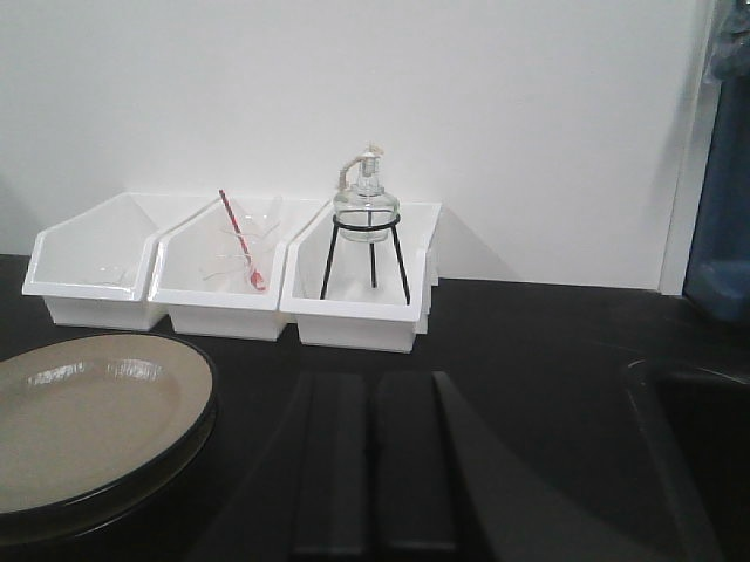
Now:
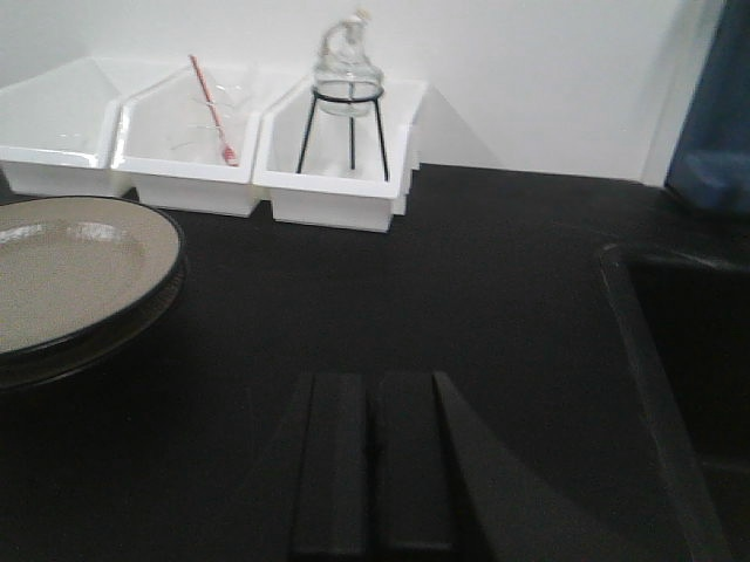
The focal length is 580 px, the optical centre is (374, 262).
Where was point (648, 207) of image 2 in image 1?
[668, 317]
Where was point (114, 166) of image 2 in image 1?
[150, 298]
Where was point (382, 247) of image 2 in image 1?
[407, 369]
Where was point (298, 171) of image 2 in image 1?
[322, 296]
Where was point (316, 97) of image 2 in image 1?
[338, 226]
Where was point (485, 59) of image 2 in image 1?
[495, 182]
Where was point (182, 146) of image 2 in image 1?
[213, 275]
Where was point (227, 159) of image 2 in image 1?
[256, 283]
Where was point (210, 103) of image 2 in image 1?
[239, 234]
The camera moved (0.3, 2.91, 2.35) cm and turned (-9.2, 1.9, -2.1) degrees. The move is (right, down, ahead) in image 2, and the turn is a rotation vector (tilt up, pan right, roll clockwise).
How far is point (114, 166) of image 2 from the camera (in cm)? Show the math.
Match in image 1: (150, 298)
Lens distortion: small
With the camera's turn undone = (150, 298) rotated by (9.2, -1.9, 2.1) degrees = (127, 196)
Shift in y = 196 - 166 = 30 px
Pixels from centre = 196 - 262 = -66 px
Depth = (focal length * move down - pixels from centre * move ahead) / shift = (580 * 2.91 - (-66) * 2.35) / 30 = (1687.8 - (-155.1)) / 30 = 1842.9 / 30 = 61.4 cm
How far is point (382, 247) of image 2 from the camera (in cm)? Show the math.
Match in image 1: (407, 369)
Lens distortion: small
With the camera's turn undone = (407, 369) rotated by (9.2, -1.9, 2.1) degrees = (385, 275)
Shift in y = 275 - 247 = 28 px
Pixels from centre = 275 - 262 = 13 px
Depth = (focal length * move down - pixels from centre * move ahead) / shift = (580 * 2.91 - 13 * 2.35) / 28 = (1687.8 - 30.55) / 28 = 1657.25 / 28 = 59.2 cm
